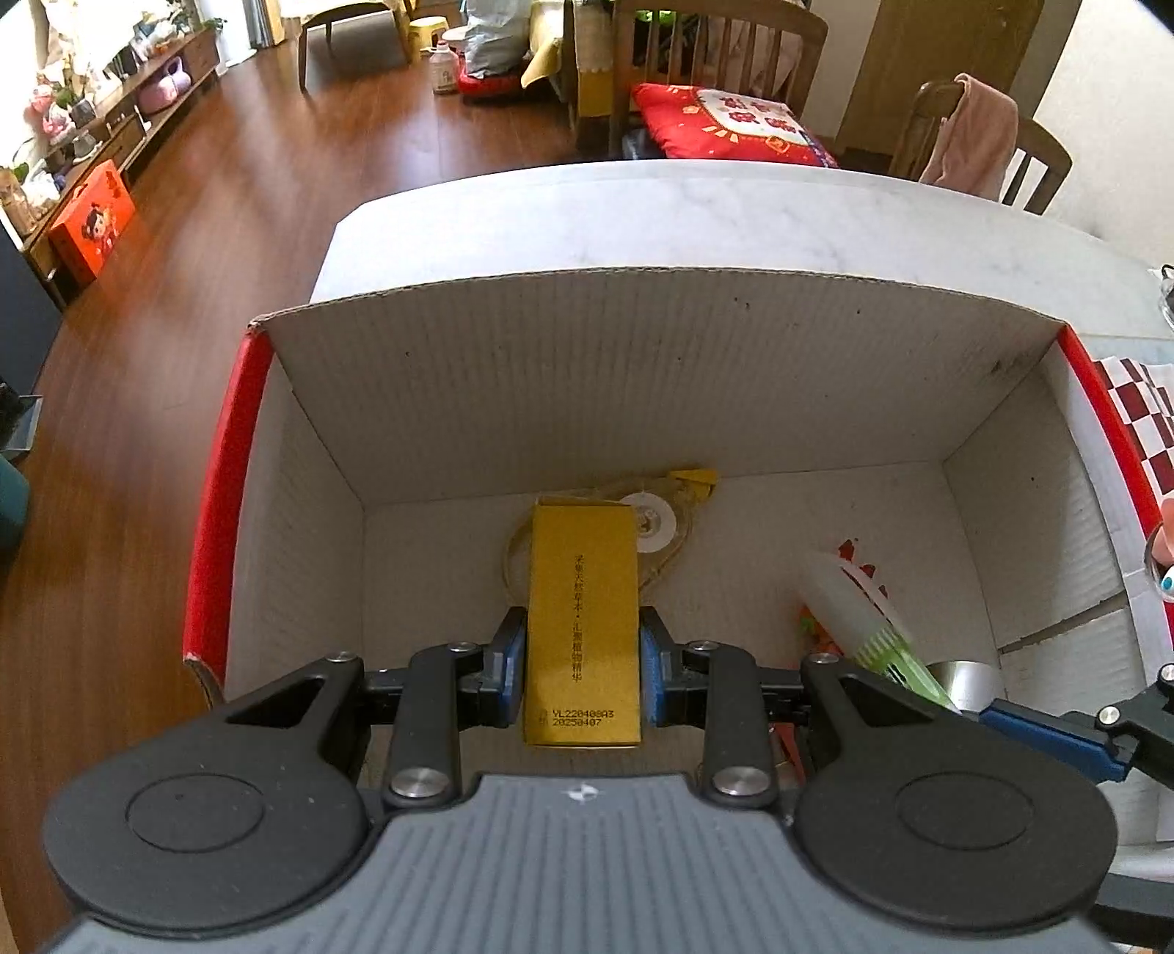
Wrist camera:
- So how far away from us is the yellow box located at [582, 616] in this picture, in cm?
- 13.5cm
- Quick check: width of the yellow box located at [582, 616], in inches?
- 1.1in
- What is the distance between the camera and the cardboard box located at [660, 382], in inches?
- 6.5in
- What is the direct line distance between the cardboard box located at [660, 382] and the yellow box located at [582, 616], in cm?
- 7.6cm
